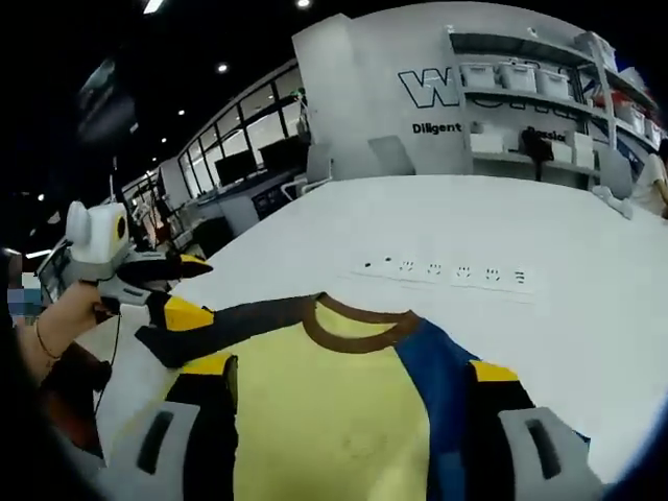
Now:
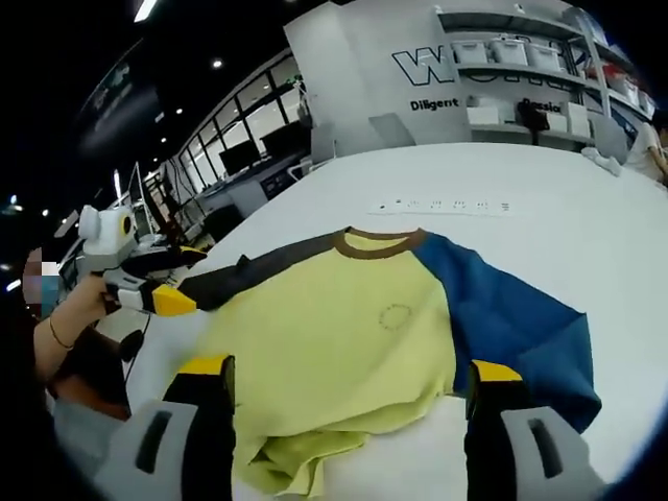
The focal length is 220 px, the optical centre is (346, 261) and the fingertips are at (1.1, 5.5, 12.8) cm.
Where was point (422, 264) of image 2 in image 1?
[406, 372]
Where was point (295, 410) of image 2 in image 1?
out of view
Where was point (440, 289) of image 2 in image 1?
[424, 418]
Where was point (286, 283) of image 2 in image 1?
[244, 362]
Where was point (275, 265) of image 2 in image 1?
[235, 332]
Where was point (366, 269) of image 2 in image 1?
[336, 366]
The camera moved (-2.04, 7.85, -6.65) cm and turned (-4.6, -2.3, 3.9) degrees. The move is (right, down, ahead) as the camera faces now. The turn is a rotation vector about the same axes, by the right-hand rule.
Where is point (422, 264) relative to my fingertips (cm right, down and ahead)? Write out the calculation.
In image 1: (406, 372)
Lens distortion: too large to triangulate
Depth by eye ≈ 24.9 cm
Right of the camera ≈ 8.9 cm
Down from the camera ≈ 0.4 cm
Offset = (right, down, depth) - fingertips = (8.9, 0.4, 24.9) - (1.1, 5.5, 12.8) = (7.8, -5.1, 12.1) cm
Between the fingers? no
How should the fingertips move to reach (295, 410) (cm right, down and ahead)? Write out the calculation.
In image 1: out of view, so can't triangulate
Depth by eye ≈ 15.5 cm
Right of the camera ≈ -4.4 cm
Down from the camera ≈ 12.9 cm
Offset = (right, down, depth) - fingertips = (-4.4, 12.9, 15.5) - (1.1, 5.5, 12.8) = (-5.5, 7.4, 2.7) cm
Between the fingers? no
